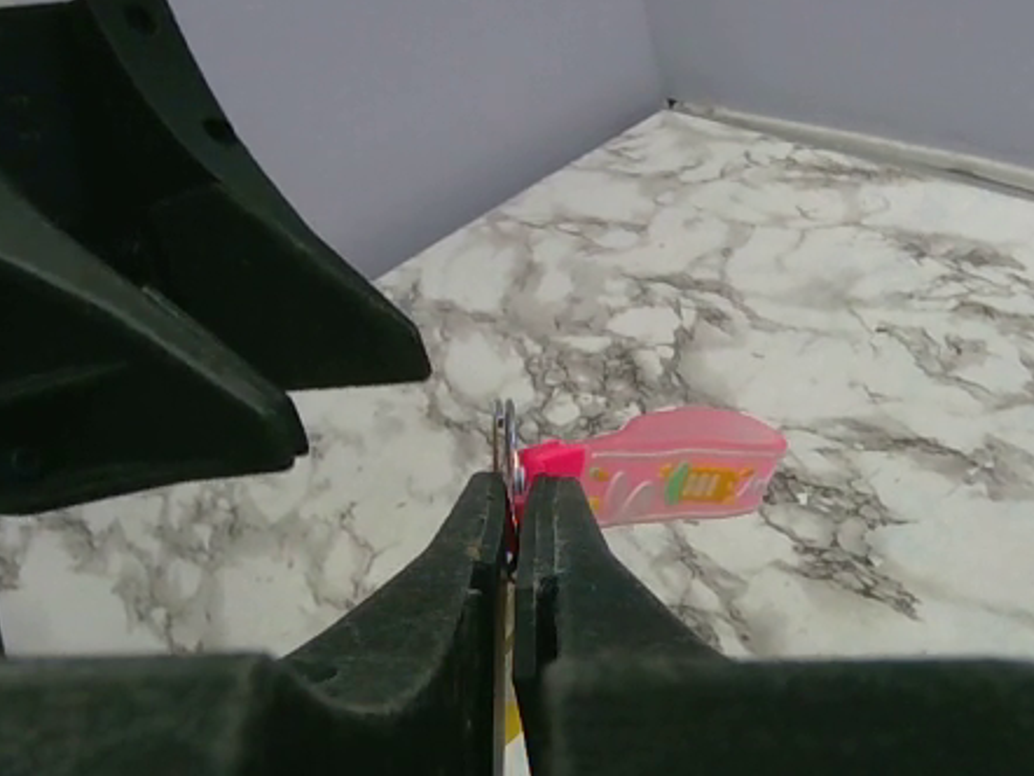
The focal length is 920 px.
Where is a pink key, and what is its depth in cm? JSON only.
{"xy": [684, 463], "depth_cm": 18.5}
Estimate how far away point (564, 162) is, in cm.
93.7
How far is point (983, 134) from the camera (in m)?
0.69
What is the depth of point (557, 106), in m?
0.91
